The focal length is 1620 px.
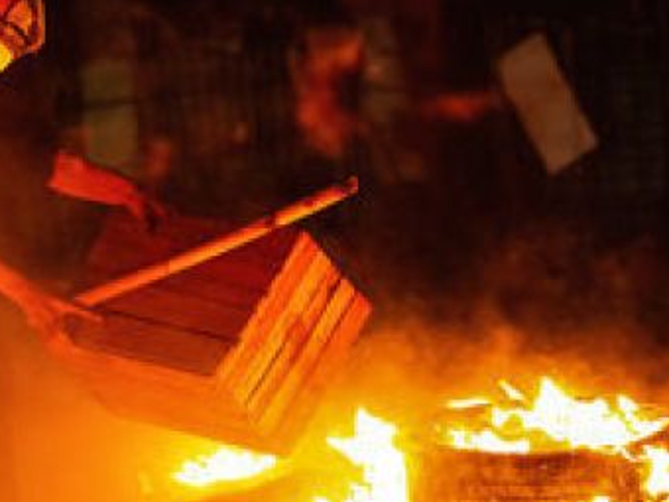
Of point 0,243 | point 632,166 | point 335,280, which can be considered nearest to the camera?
point 335,280

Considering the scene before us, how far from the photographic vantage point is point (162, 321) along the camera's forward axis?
274 inches

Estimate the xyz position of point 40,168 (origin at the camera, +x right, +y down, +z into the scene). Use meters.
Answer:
(-1.45, -0.41, 7.99)

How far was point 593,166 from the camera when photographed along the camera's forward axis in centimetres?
1614

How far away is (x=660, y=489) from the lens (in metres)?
7.59

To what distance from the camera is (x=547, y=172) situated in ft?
52.0

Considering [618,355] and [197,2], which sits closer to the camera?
[618,355]

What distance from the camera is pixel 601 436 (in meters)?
8.12

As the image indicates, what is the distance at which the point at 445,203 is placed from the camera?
15.6 meters

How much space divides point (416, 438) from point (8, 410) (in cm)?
222

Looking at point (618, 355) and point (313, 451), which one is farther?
point (618, 355)

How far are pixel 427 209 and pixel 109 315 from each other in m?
8.65

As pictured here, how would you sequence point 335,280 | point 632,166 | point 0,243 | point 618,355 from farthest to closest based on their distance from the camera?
point 632,166, point 0,243, point 618,355, point 335,280

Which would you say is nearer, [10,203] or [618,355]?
[618,355]

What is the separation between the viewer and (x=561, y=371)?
10.0 metres

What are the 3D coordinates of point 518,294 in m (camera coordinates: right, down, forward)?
(1.56, 0.37, 13.78)

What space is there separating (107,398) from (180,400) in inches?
22.4

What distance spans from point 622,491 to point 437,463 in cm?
86

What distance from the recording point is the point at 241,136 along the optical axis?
51.0 feet

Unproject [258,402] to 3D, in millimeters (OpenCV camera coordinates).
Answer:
(-330, 661, 7069)

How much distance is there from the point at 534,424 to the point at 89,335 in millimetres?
2474

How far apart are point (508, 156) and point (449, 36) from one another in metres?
1.30

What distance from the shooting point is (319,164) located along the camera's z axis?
15.5m
